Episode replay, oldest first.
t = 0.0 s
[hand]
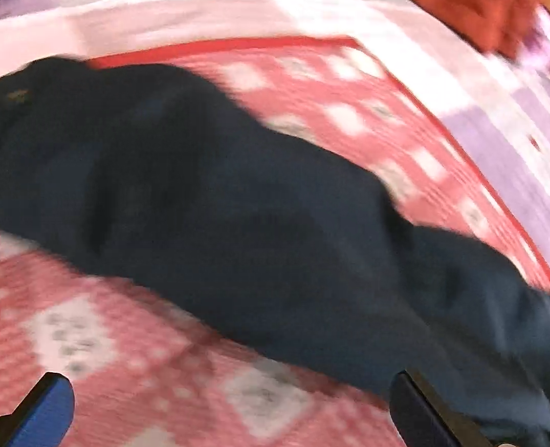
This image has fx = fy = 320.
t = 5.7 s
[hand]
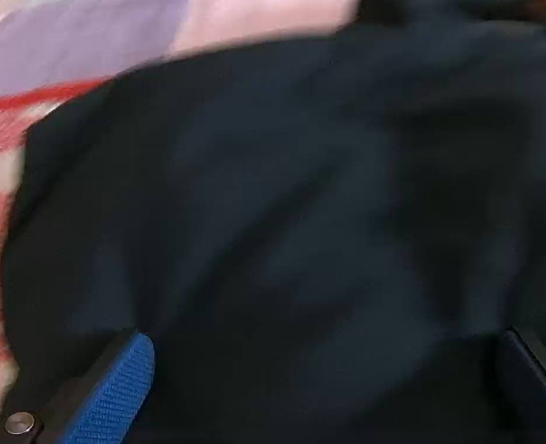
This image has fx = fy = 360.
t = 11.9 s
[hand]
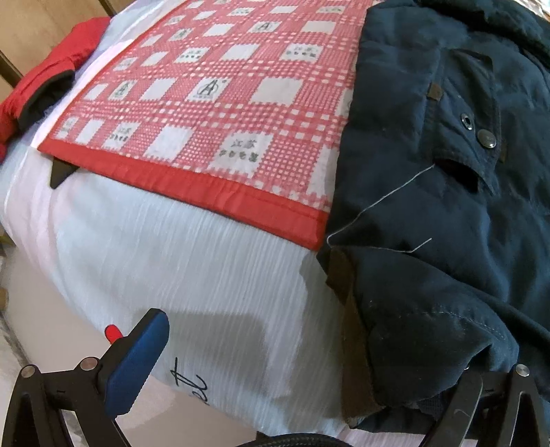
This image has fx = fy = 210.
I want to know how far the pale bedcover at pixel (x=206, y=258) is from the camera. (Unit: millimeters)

Approx. 127 millimeters

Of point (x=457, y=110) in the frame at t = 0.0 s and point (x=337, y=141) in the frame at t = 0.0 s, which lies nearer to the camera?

Point (x=337, y=141) in the frame at t = 0.0 s

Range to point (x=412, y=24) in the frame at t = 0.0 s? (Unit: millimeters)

Approx. 596 millimeters

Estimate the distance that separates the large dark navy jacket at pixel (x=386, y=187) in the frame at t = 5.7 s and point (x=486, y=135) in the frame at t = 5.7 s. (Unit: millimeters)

Approx. 46 millimeters

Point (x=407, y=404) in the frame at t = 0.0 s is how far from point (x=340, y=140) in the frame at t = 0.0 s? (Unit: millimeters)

Approx. 212 millimeters

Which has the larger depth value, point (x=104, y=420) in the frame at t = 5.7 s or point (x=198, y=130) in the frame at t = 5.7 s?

Point (x=198, y=130) in the frame at t = 5.7 s

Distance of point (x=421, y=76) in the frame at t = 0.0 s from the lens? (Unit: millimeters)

Approx. 434 millimeters

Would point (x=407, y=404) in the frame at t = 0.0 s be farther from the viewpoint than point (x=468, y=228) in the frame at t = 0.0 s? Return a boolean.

False

